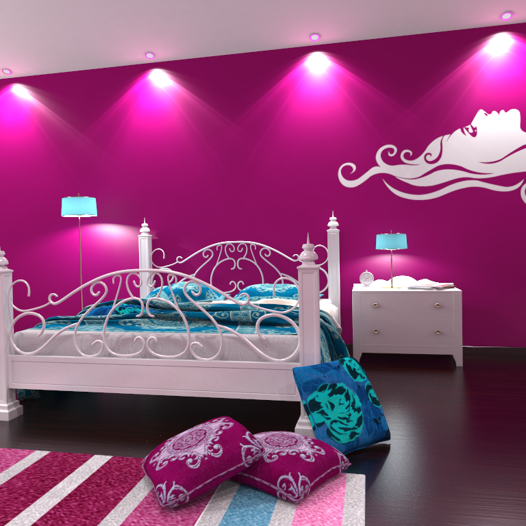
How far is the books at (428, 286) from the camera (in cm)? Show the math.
Edges: (408, 286), (454, 285)
Physical size ≈ 34.1 cm
Size in the image = √((454 − 408)² + (286 − 285)²) = 46 px
Focal length ≈ 610 px
Distance from the camera = focal length × physical size ÷ size in the image = 610 × 34.1 ÷ 46 = 452.2 cm
